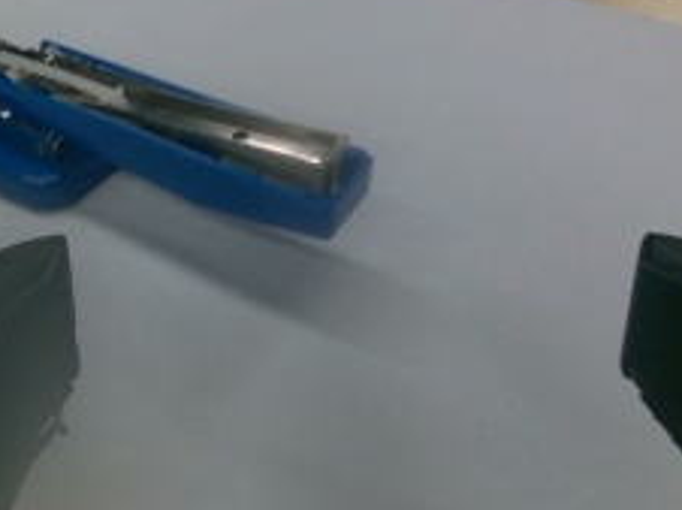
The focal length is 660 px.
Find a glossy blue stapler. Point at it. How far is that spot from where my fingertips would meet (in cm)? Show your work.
Where the fingertips would meet: at (343, 272), depth ≈ 11.2 cm
Glossy blue stapler: at (22, 119), depth ≈ 19.2 cm
Ahead = object depth - fingertip depth = 19.2 - 11.2 = 8.0 cm
Right of the fingertips ≈ -8.8 cm
Down from the fingertips ≈ -3.9 cm
Total distance = √(ahead² + right² + down²) = √(8.0² + (-8.8)² + (-3.9)²) = 12.5 cm
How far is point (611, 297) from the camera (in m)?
0.178
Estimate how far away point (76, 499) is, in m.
0.134
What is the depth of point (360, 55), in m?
0.265
